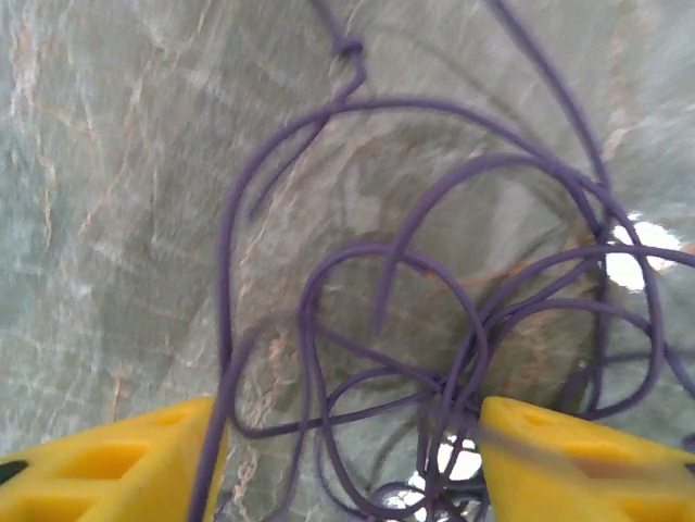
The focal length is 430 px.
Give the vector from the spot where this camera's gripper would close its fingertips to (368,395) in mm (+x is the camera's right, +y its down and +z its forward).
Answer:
(4, -3, 6)

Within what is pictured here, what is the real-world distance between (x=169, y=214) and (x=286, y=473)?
0.230 ft

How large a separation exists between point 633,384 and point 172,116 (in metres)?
0.116

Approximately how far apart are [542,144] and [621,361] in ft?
0.160

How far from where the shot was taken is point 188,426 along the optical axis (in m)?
0.076

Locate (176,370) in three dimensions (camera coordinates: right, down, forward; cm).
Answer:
(-4.4, 2.8, 10.6)

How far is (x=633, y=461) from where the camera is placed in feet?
0.217

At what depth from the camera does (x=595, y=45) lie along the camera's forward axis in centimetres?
7.9

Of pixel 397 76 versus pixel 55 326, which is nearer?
pixel 397 76

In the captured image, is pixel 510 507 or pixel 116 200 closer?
pixel 510 507

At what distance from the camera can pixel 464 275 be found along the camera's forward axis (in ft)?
0.298

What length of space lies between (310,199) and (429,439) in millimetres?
62

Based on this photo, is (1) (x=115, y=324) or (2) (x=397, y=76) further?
(1) (x=115, y=324)

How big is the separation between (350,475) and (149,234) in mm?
76

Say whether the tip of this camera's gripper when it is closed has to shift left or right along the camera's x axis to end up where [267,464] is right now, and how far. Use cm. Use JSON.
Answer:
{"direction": "left", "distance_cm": 2.2}

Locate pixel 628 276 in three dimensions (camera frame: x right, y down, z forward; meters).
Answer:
(0.056, 0.004, 0.086)

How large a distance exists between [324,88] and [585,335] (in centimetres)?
7.6

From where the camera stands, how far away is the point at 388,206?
0.298 feet

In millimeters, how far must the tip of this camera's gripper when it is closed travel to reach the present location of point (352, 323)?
20

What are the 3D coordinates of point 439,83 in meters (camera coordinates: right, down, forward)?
(0.017, -0.035, 0.085)

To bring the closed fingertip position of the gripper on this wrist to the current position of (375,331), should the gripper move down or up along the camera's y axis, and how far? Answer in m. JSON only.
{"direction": "up", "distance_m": 0.019}

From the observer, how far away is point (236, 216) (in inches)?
3.80

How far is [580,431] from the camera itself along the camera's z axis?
2.91 inches

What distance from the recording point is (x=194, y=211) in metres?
0.098

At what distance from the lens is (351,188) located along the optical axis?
0.299 ft
